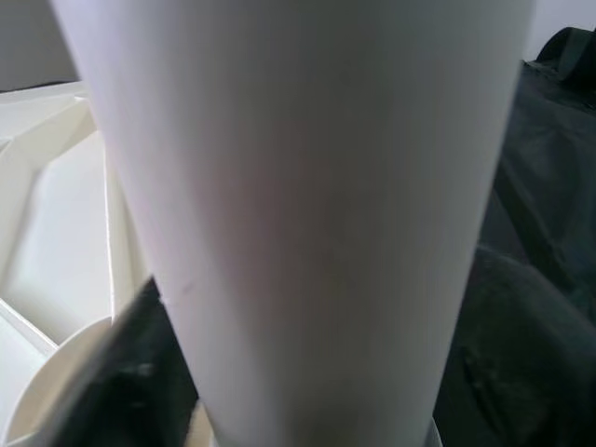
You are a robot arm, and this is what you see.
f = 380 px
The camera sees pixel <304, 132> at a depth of 4.3 cm.
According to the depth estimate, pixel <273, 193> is 4.7 cm from the camera.
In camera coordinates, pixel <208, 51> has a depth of 4.2 cm.
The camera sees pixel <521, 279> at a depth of 6.4 cm.
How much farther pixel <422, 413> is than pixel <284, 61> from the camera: 2.7 cm.
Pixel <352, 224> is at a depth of 4.8 cm.
